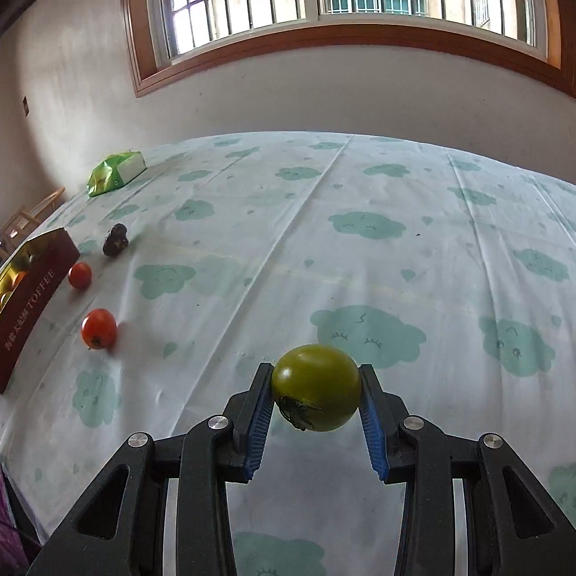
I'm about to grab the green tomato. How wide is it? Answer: 36 millimetres wide.
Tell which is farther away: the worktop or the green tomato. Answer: Probably the worktop.
